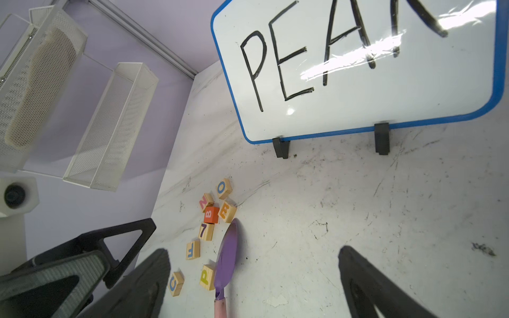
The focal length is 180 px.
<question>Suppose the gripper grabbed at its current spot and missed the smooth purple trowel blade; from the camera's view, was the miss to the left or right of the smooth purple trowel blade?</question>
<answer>Right.</answer>
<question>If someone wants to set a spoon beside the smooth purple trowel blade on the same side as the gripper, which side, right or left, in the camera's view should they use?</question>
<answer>Right.</answer>
